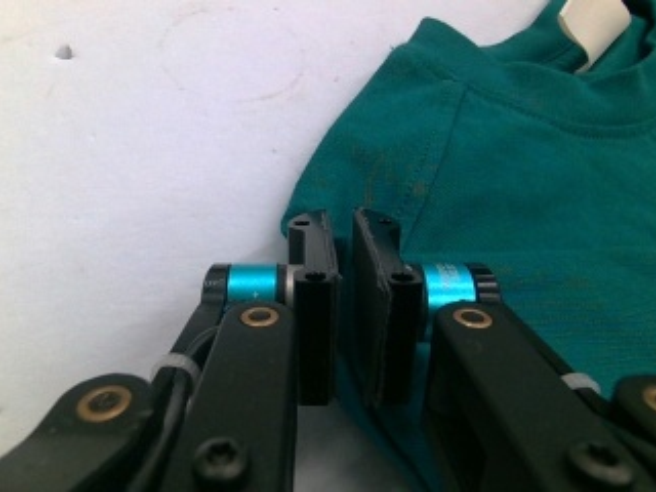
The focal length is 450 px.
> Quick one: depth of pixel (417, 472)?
Around 8.2 cm.
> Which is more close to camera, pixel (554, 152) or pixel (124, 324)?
Pixel (124, 324).
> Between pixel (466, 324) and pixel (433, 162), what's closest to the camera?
Pixel (466, 324).
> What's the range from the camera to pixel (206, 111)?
Around 13.6 cm.
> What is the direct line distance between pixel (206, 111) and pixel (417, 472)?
Around 11.3 cm.
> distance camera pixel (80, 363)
Around 9.4 cm.
